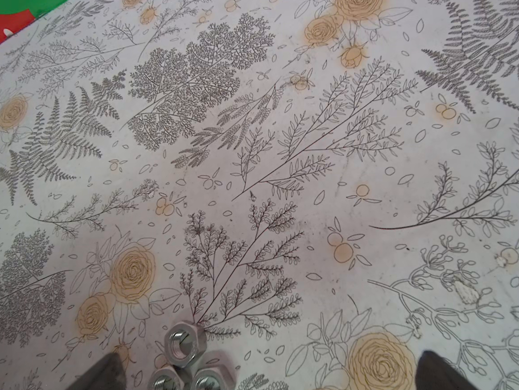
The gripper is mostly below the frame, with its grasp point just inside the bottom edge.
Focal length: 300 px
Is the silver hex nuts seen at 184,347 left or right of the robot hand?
left
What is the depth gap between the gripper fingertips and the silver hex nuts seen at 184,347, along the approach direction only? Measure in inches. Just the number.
3.0
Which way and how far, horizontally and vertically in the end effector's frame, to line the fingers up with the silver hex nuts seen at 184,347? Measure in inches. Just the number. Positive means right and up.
[-2.3, -3.3]
